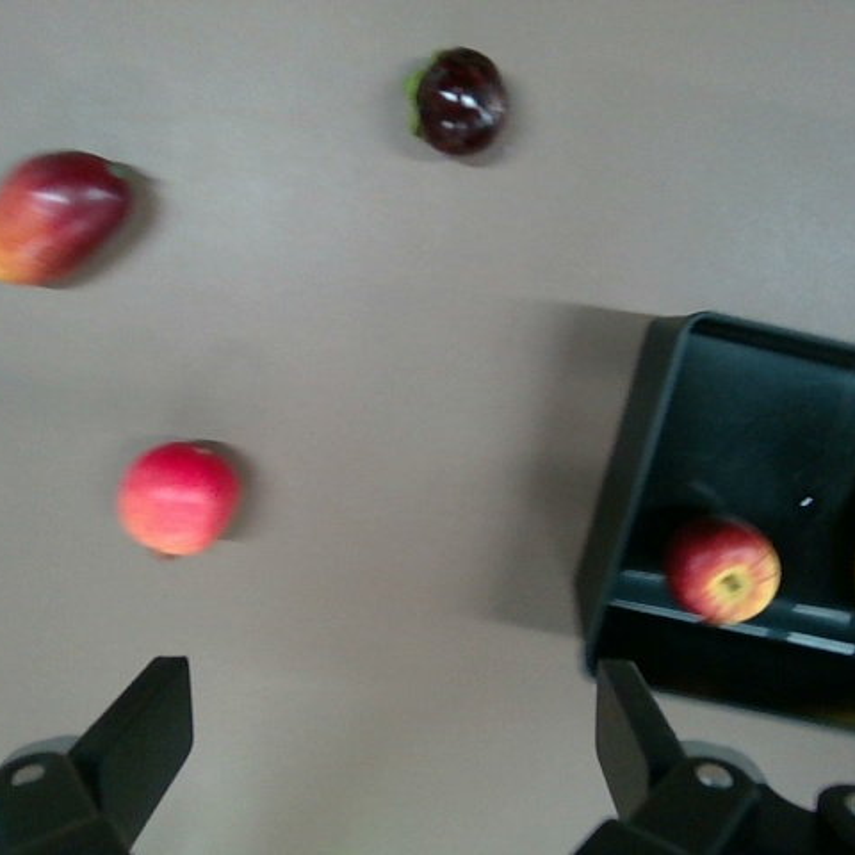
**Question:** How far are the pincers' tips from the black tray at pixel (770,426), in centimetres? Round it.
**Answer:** 43cm

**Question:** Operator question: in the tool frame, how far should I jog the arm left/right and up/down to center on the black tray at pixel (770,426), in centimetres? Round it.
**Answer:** right: 25cm, up: 4cm

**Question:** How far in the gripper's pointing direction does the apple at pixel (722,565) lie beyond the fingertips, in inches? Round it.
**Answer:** 11in

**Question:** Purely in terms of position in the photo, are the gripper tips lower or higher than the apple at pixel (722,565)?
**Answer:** lower

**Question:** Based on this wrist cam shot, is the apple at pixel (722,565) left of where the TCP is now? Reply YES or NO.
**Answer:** NO

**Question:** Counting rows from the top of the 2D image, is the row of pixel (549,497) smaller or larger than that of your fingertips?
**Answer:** smaller

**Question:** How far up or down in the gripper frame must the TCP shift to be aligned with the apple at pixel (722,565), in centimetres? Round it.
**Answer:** down: 5cm

